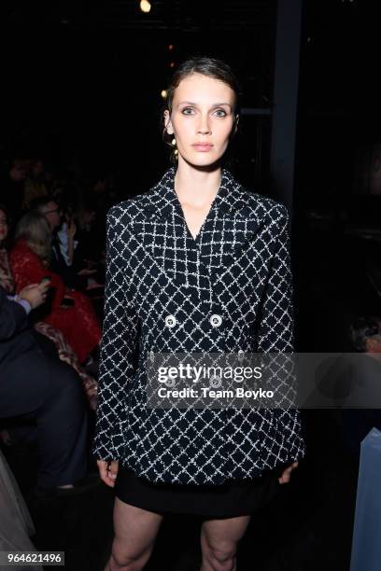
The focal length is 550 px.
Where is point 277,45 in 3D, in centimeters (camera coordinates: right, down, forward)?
(57, -158, 360)

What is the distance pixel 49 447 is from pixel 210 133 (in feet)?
6.85

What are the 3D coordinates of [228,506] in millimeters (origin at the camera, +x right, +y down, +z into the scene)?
(106, 617, 1528)

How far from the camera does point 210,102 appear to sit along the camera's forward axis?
145 cm

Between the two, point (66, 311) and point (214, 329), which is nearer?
point (214, 329)

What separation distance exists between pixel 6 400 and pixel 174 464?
157 cm

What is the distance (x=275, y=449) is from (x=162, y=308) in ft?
1.66

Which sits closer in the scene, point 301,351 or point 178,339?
point 178,339

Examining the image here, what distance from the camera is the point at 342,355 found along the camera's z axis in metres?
3.44

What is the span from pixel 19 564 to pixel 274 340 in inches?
50.6

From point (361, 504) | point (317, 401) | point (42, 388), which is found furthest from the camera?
point (317, 401)

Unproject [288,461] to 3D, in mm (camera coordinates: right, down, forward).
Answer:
(283, 511, 1588)

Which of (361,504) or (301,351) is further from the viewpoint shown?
(301,351)

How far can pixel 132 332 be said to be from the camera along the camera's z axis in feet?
5.33

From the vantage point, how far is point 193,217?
156 cm

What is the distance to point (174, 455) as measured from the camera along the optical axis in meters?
1.44

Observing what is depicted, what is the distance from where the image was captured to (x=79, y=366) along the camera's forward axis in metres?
3.42

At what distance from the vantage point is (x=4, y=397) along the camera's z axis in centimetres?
272

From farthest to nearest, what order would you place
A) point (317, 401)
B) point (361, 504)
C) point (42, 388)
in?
point (317, 401), point (42, 388), point (361, 504)

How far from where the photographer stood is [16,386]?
2.73 metres

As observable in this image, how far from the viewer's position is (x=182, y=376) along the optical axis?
1.46m

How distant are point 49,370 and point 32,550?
3.08ft

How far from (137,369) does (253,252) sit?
1.58 feet
